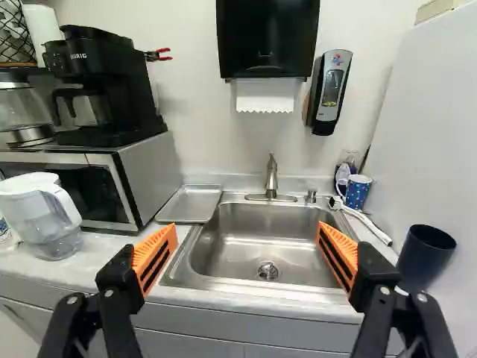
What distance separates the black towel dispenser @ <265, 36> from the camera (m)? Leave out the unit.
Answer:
0.515
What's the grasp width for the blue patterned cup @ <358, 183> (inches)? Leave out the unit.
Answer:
3.1
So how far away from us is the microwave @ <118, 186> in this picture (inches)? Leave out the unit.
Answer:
22.2
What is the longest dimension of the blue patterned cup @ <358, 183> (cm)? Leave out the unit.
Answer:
15.1
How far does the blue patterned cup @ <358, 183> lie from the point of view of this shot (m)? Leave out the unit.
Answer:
0.725
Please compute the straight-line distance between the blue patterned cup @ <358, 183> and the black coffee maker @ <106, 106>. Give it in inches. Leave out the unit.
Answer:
38.9
